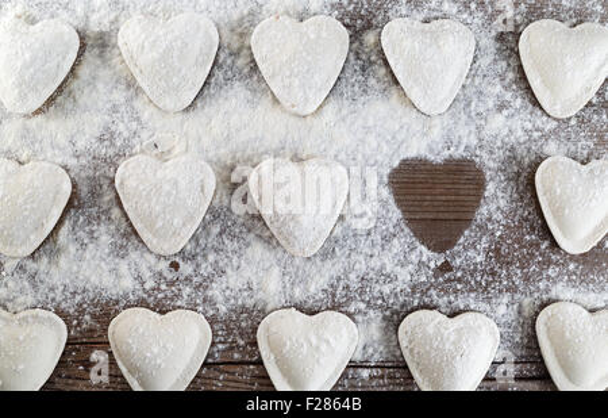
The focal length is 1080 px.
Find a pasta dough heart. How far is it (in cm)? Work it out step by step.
Pixel: (160, 348)
Opposite edges: (110, 344), (207, 349)
Size in pixels = √((207 - 110)² + (349 - 344)²) = 97 px
Actual size ≈ 4.7 cm
Depth = focal length × actual size / size in pixels = 1080 × 4.7 / 97 = 52.3 cm
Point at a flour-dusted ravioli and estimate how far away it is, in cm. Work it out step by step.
Pixel: (165, 198)
Opposite edges: (160, 158), (170, 253)
Size in pixels = √((170 - 160)² + (253 - 158)²) = 96 px
Actual size ≈ 4.7 cm
Depth = focal length × actual size / size in pixels = 1080 × 4.7 / 96 = 52.9 cm
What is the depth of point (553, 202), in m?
0.54
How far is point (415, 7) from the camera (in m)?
0.55
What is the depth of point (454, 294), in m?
0.54
